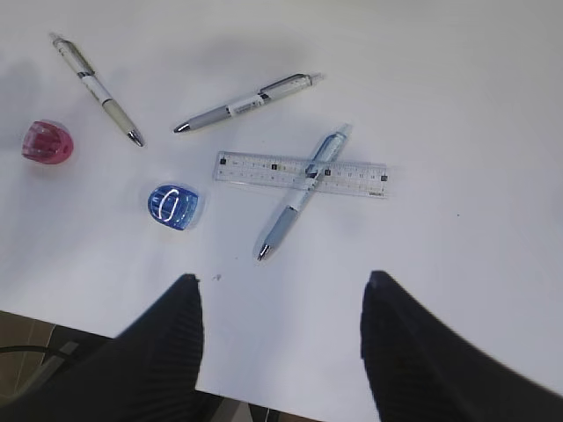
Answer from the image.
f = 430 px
Horizontally in the frame, is the hand to the right or left of the ruler near (358,179)?
Answer: left
To get to the blue pencil sharpener near (172,204) in this view, which way must the grey pen near (65,47) slide, left or right?
Answer: right
Vertically in the image, from the grey pen near (65,47) to the blue pencil sharpener near (172,204): up or down?
Answer: down
